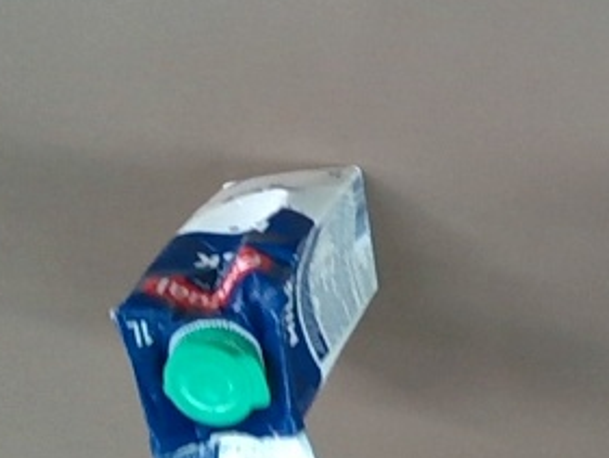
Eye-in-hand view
- breadth of the green cap: 3.4 centimetres.
- measured depth of the green cap: 26.5 centimetres.
